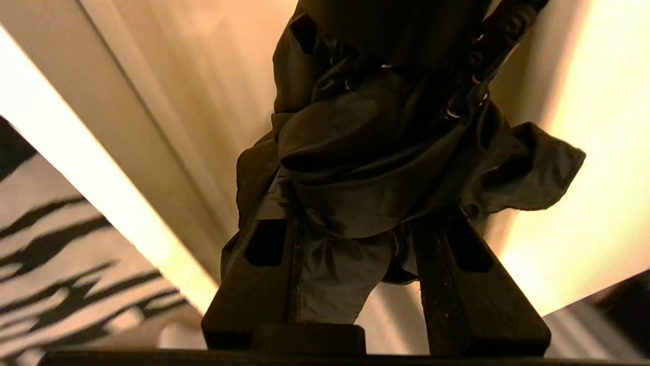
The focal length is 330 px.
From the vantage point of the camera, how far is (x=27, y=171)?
50.7cm

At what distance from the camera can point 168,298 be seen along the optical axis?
80.0cm

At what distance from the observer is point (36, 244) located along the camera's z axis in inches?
22.93

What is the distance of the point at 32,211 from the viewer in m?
0.55

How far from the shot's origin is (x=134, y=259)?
0.69 m

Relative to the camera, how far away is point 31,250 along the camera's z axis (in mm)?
585

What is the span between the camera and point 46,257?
0.61m

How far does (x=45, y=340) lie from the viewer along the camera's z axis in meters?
0.72
